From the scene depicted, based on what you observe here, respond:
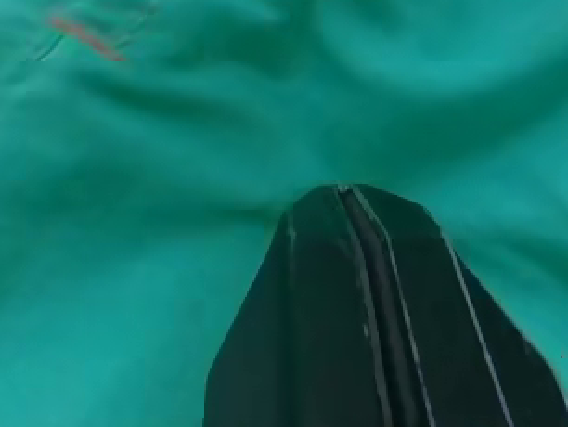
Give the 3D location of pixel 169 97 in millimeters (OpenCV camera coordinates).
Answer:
(-14, -14, 89)

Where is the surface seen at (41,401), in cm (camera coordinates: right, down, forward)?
(-2.6, 2.0, 8.0)

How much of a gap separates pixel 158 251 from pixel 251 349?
1.14 inches

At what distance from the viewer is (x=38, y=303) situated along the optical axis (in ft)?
0.28

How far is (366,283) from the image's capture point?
7.0 centimetres

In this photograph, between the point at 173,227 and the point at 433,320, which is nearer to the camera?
the point at 433,320

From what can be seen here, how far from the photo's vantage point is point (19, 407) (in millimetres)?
79

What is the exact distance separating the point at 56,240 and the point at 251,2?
0.04 meters

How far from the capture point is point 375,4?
9.6 cm

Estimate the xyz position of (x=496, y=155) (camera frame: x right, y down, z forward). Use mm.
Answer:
(28, -8, 98)

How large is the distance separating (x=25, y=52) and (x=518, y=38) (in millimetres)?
64

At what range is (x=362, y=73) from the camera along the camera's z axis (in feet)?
0.31

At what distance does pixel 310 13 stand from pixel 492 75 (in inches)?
1.00

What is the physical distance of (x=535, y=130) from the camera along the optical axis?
0.321 ft

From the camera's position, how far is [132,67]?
88 mm

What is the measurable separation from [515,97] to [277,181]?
0.03m

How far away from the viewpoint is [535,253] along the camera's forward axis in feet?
0.32

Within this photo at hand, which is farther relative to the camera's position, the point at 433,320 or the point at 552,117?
the point at 552,117

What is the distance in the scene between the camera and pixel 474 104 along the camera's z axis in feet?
0.32

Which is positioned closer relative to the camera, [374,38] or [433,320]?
[433,320]

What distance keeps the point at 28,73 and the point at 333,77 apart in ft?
0.12
